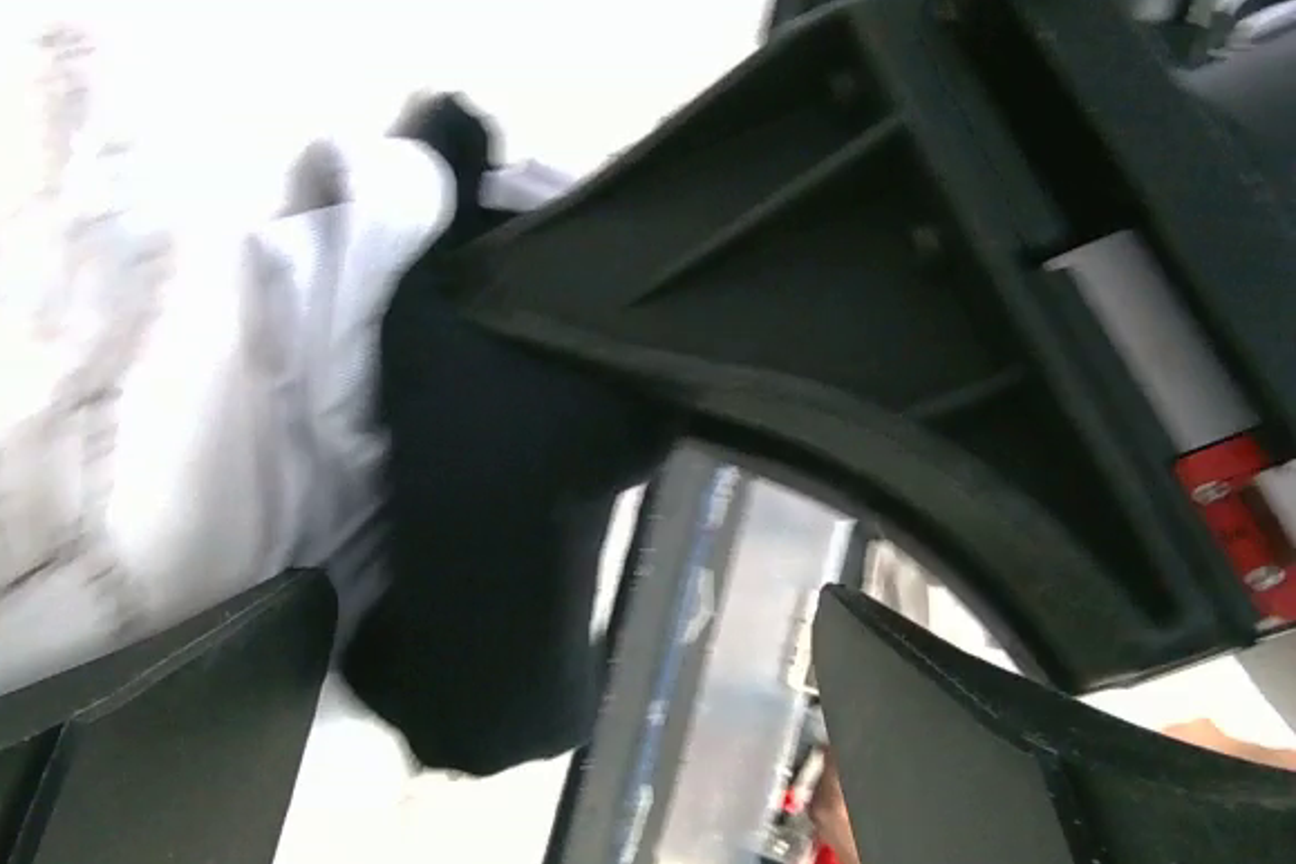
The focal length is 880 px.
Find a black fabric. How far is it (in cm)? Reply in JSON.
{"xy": [518, 451], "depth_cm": 13.9}
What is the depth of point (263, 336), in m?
0.134
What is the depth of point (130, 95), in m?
0.107
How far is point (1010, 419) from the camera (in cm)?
11.2
